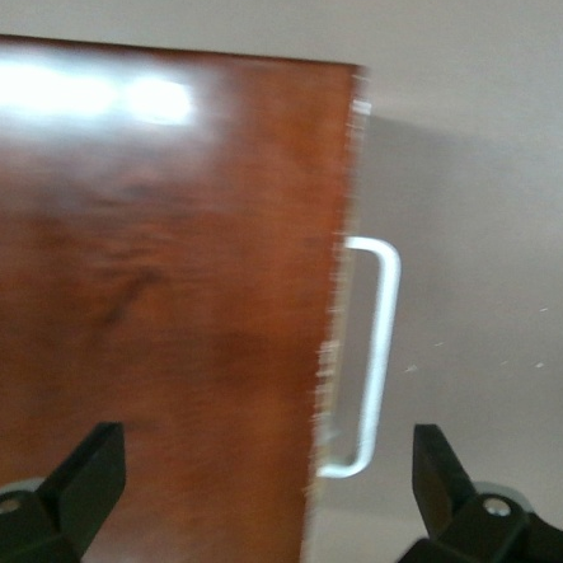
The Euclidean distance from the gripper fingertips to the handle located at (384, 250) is 31.9 cm.
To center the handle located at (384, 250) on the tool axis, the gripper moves 9.0 cm right and 4.8 cm up.
